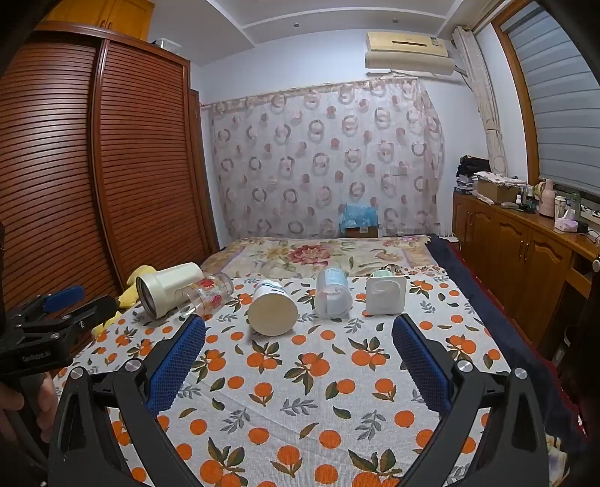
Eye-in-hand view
What's the actual width across the translucent plastic cup? Tell me briefly.
About 0.054 m across.
Compute the depth of the translucent plastic cup in camera coordinates. Tell me briefly.
0.344 m or so.
How far is it from the translucent plastic cup @ [332, 294] over to the cream tumbler @ [164, 290]? Tell me briefly.
About 0.300 m, straight-line.
